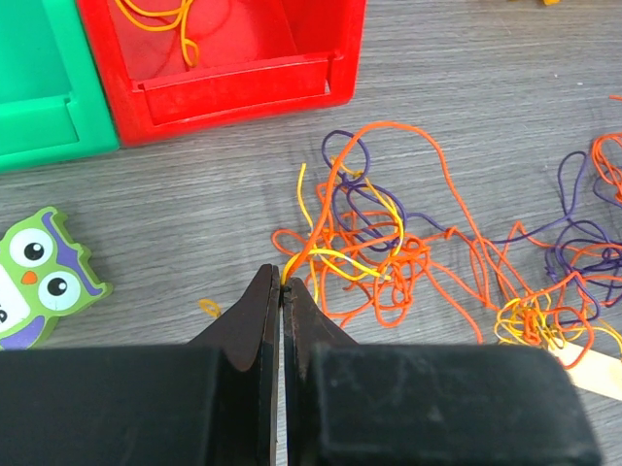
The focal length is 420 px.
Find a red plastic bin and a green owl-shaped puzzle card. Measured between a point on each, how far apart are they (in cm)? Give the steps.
Red plastic bin: pixel (277, 65), depth ~ 19.9 cm
Green owl-shaped puzzle card: pixel (19, 282), depth ~ 18.4 cm
Offset across the image ~ 15.2 cm
Depth offset = 19.9 - 18.4 = 1.5 cm
Total distance = sqrt(offset across the image**2 + depth offset**2) = sqrt(15.2**2 + 1.5**2) = 15.3 cm
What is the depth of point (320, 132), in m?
0.25
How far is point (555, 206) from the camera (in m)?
0.28
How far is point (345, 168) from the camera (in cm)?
24.8
